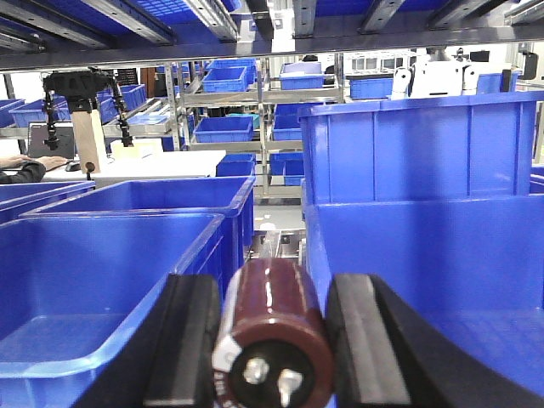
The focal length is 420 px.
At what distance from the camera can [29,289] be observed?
2.114 ft

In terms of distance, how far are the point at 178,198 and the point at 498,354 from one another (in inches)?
30.99

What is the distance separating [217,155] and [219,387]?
200.2 cm

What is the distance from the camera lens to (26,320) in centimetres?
64.0

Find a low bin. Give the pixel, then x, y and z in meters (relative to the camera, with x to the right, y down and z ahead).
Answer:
(110, 254), at (-0.239, 0.095, 0.640)

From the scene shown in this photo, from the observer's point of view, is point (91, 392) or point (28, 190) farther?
point (28, 190)

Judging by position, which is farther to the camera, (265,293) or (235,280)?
(235,280)

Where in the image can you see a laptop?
(38, 139)

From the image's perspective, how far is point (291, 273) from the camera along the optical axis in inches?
4.83

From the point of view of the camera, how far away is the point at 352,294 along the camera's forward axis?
4.02 inches

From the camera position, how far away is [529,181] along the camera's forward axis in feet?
1.930

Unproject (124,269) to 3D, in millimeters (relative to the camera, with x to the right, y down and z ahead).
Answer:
(-220, 117, 643)

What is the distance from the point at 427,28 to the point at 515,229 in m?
0.501

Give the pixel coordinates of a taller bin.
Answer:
(416, 144)

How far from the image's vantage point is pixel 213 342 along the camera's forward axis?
0.307 feet

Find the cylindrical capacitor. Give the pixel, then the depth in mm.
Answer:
(274, 297), 105 mm

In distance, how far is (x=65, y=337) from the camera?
599 millimetres

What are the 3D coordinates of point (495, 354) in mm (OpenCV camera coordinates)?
(273, 195, 507)

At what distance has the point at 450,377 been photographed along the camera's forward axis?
7.0cm

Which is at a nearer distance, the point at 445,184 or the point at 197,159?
the point at 445,184

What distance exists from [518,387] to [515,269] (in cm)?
59.1
